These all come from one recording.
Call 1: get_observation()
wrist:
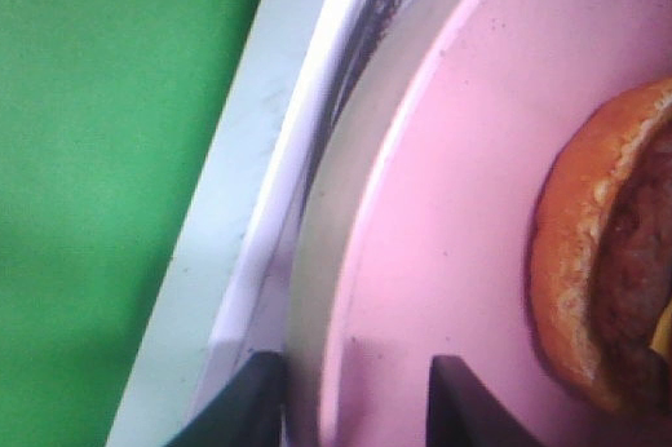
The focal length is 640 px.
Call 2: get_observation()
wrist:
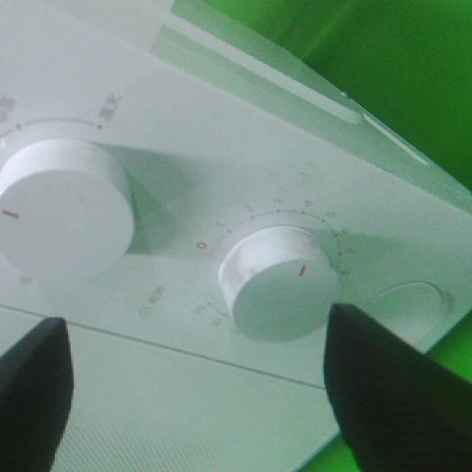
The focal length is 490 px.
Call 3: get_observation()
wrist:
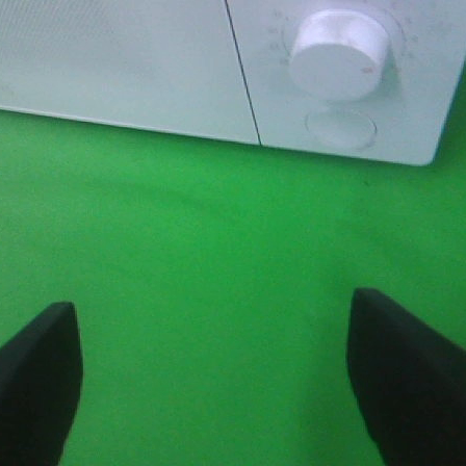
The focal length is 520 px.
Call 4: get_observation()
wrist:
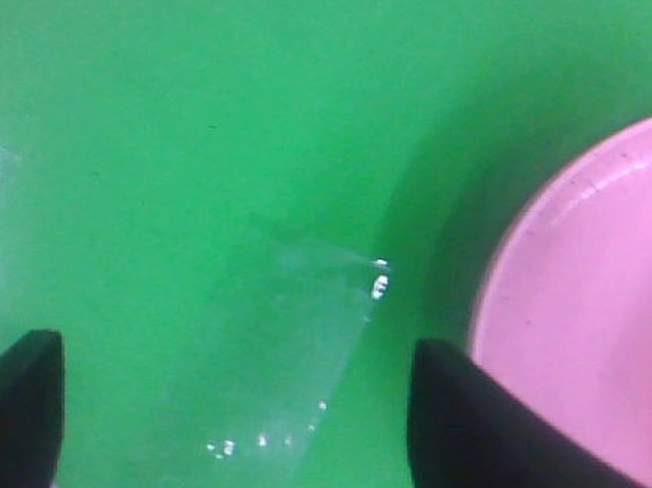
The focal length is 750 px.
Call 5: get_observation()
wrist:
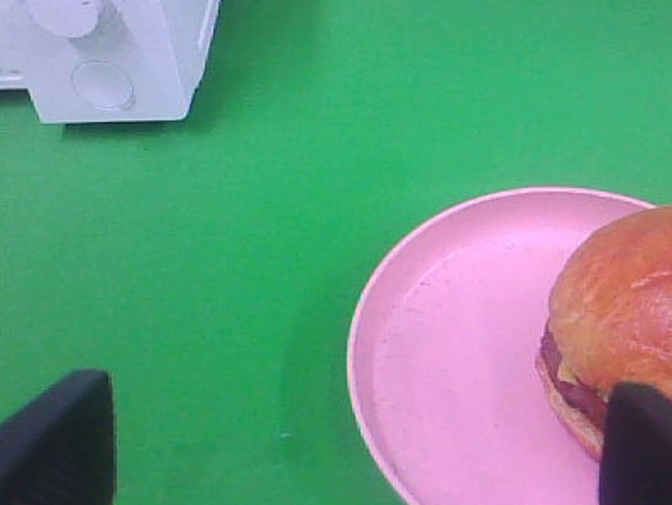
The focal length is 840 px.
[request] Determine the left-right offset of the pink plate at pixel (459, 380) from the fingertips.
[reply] 1.9 in to the right.
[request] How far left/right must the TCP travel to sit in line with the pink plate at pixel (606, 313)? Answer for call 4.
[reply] For the pink plate at pixel (606, 313): 5.4 in to the right.
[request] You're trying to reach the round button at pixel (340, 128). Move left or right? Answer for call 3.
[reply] My answer: right.
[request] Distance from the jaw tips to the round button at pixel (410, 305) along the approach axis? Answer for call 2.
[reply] The round button at pixel (410, 305): 2.2 in.
